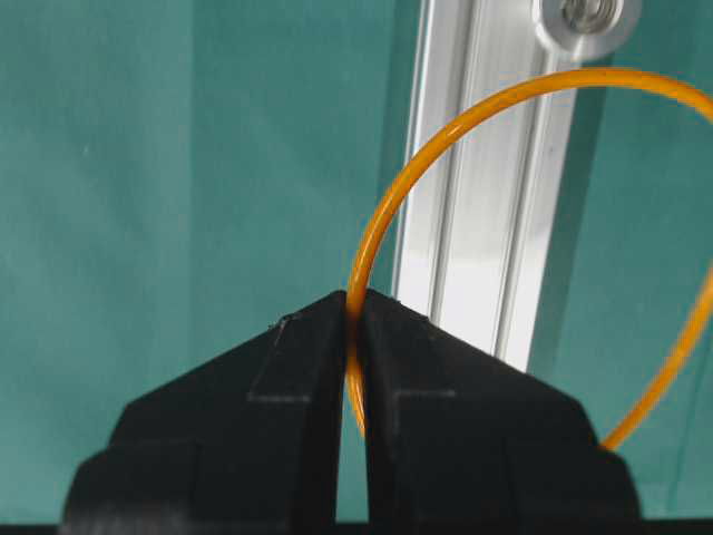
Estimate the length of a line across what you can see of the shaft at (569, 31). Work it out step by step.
Physical span: about 3.0 cm
Opposite edges: (535, 31), (632, 31)
Apparent span = 632 - 535 = 97 px
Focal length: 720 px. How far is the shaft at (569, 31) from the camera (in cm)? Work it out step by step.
Distance from the camera = focal length * physical span / apparent span = 720 * 3.0 / 97 = 22.3 cm
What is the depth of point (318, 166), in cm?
30.7
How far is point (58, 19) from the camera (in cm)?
28.0
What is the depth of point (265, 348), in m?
0.104
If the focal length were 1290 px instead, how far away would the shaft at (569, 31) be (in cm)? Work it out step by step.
Distance from the camera = focal length * physical span / apparent span = 1290 * 3.0 / 97 = 39.9 cm
